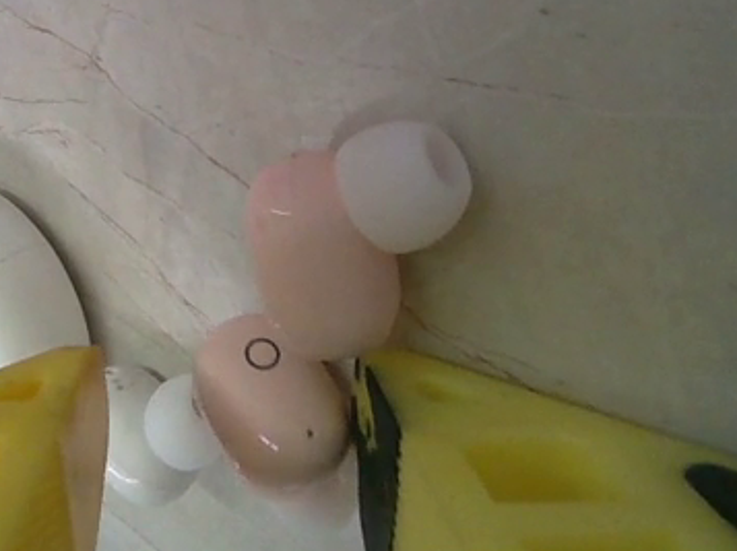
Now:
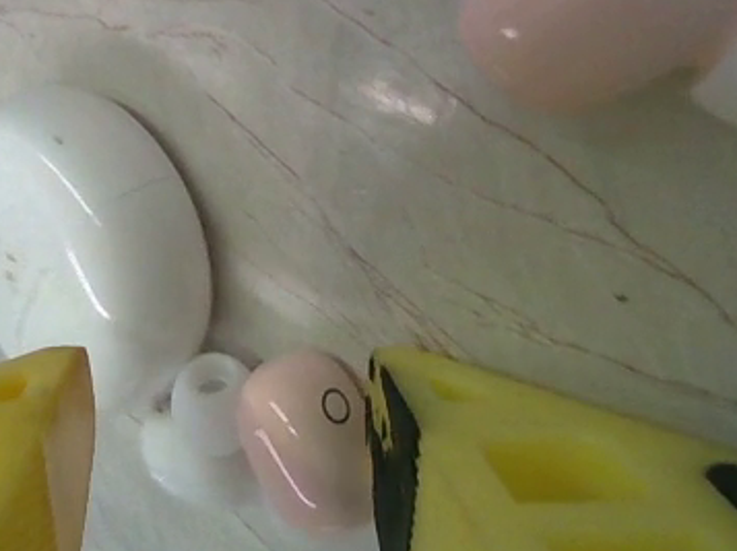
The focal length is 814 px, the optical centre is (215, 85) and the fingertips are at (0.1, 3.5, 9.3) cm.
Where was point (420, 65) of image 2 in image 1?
[199, 146]
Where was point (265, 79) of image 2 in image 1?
[101, 165]
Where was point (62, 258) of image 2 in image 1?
out of view
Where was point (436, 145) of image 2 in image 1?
[222, 209]
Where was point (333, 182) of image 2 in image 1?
[161, 245]
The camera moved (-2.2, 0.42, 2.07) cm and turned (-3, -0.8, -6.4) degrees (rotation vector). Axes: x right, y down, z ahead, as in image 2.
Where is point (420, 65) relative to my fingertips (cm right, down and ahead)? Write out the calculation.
Same point in image 1: (199, 146)
Lens distortion: small
With the camera's turn undone = (199, 146) rotated by (3, 0.8, 6.4) degrees = (206, 102)
Disparity in x = 206 - 420 = -214 px
Pixels from centre = 206 - 215 = -9 px
Depth = (focal length * move right - pixels from centre * move ahead) / disparity = (814 * (-2.2) - (-9) * 2.07) / (-214) = (-1790.8 - (-18.63)) / (-214) = -1772.17 / (-214) = 8.3 cm
Right of the camera = (x - centre x) * depth / focal length = (420 - 215) * 8.3 / 814 = 2.1 cm
Down from the camera = (y - centre y) * depth / focal length = (65 - 85) * 8.3 / 814 = -0.2 cm
From the fingertips = (right, down, depth) - fingertips = (2.1, -0.2, 8.3) - (0.1, 3.5, 9.3) = (2.0, -3.7, -1.0) cm
Would closing now pinch that exact spot? no
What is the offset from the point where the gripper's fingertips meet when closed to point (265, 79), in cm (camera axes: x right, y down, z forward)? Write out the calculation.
Same point in image 1: (101, 165)
Lens distortion: small
With the camera's turn undone = (101, 165) rotated by (3, 0.8, 6.4) degrees = (107, 110)
Disparity in x = 107 - 265 = -158 px
Pixels from centre = 107 - 215 = -108 px
Depth = (focal length * move right - pixels from centre * move ahead) / disparity = (814 * (-2.2) - (-108) * 2.07) / (-158) = (-1790.8 - (-223.56)) / (-158) = -1567.24 / (-158) = 9.9 cm
Right of the camera = (x - centre x) * depth / focal length = (265 - 215) * 9.9 / 814 = 0.6 cm
Down from the camera = (y - centre y) * depth / focal length = (79 - 85) * 9.9 / 814 = -0.1 cm
From the fingertips = (right, down, depth) - fingertips = (0.6, -0.1, 9.9) - (0.1, 3.5, 9.3) = (0.5, -3.6, 0.6) cm
Would closing now pinch that exact spot? no
